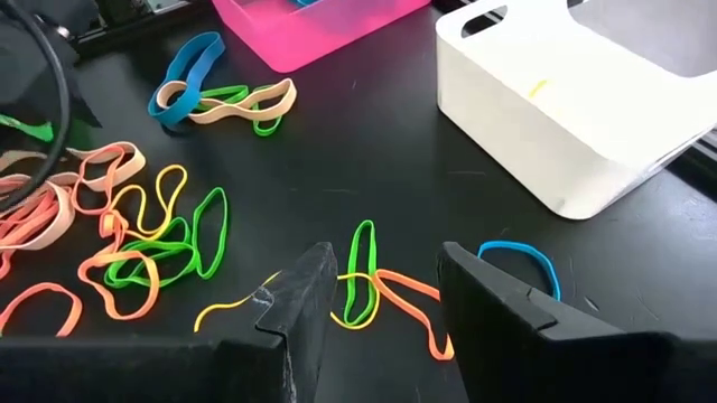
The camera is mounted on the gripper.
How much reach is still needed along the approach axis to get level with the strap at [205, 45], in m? 0.382 metres
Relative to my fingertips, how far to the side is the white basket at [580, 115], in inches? right by 7.6 inches
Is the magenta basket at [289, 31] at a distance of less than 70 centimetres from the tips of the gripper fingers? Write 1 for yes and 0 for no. 1
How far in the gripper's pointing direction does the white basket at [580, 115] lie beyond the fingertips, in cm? 23.9 centimetres
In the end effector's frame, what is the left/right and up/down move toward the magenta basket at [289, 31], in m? left by 0.080 metres and up by 0.085 metres
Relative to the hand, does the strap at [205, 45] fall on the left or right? left
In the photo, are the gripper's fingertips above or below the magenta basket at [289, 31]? below
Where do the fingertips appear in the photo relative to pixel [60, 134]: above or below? below
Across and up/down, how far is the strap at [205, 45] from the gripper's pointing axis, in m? left by 0.195 metres and up by 0.075 metres
